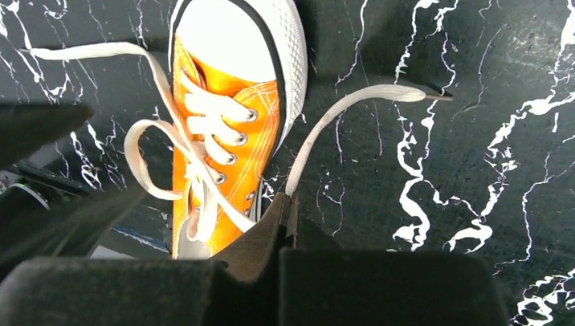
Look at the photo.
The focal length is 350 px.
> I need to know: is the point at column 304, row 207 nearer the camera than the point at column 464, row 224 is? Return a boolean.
False
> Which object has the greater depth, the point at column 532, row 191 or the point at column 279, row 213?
It's the point at column 532, row 191.
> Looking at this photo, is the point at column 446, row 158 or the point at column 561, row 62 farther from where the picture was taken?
The more distant is the point at column 446, row 158.
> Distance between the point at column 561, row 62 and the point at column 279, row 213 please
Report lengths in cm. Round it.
Estimated: 15 cm.
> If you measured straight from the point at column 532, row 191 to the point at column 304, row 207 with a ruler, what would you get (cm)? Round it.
Estimated: 16 cm.
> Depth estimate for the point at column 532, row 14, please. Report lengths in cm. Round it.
That's 15 cm.
